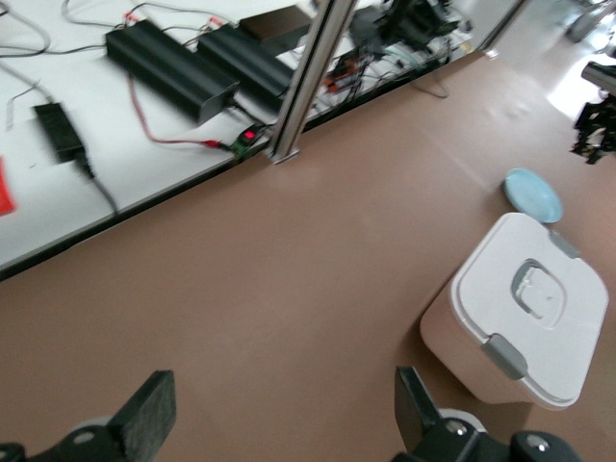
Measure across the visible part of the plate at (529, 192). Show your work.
Actual size ~ 18.6 cm
Edges: (504, 181), (562, 209)
Size in pixels = sqrt((562 - 504)**2 + (209 - 181)**2) = 64 px
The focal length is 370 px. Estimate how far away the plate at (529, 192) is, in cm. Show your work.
Depth = focal length * actual size / size in pixels = 370 * 18.6 / 64 = 107.5 cm
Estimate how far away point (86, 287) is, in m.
0.527
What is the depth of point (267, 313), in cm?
60.3
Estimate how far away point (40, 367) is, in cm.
46.2
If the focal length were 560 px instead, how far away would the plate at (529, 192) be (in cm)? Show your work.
Depth = focal length * actual size / size in pixels = 560 * 18.6 / 64 = 162.8 cm
